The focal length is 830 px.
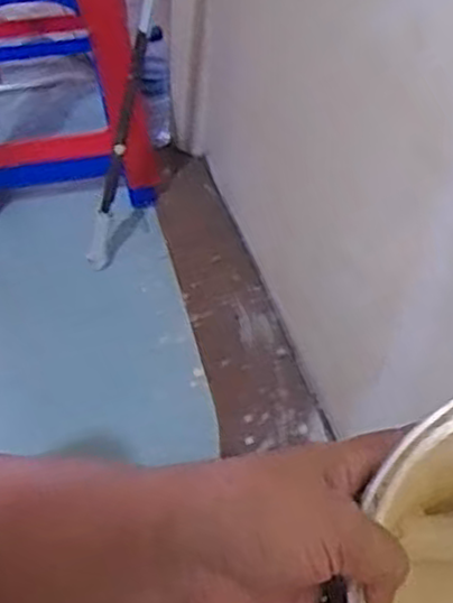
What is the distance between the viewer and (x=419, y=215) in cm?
86.8

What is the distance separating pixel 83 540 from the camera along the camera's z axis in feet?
1.023

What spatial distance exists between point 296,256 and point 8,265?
45.2 centimetres

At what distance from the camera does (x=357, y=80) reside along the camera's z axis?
107.1 centimetres

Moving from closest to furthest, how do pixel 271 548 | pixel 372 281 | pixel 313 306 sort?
pixel 271 548, pixel 372 281, pixel 313 306

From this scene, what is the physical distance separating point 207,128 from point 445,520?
1.035 meters

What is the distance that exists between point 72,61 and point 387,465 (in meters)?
1.281

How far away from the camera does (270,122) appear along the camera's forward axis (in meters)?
1.275

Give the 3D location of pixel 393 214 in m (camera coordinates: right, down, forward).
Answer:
(0.191, -0.100, 0.946)

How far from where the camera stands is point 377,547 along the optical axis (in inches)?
12.51

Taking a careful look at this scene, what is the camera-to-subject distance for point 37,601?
1.042ft

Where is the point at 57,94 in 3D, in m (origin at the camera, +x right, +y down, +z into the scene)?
(-0.314, -0.385, 1.526)

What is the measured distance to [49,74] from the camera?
4.815 ft

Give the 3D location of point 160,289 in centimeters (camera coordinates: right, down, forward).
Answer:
(-10.3, -1.9, 131.1)

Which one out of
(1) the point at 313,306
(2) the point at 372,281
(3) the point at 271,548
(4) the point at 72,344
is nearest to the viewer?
(3) the point at 271,548

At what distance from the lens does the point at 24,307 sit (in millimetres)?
1297

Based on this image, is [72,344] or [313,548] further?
[72,344]

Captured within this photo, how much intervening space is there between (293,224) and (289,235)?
0.021 m

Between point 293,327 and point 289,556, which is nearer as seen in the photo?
point 289,556

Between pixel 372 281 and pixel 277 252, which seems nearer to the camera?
pixel 372 281

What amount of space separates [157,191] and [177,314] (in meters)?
0.223

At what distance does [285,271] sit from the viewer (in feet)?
4.197

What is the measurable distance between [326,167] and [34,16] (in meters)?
0.545
